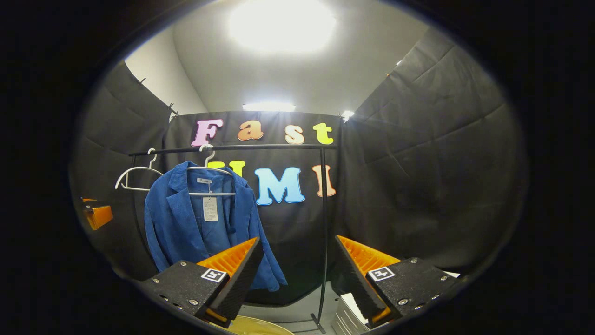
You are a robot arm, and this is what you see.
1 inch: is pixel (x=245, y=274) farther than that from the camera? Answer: yes
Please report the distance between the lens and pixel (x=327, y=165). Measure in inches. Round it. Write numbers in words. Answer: forty-nine inches
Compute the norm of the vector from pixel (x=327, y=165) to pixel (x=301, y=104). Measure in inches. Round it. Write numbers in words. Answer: eighty-five inches
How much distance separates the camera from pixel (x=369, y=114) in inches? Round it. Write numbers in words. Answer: thirty-seven inches
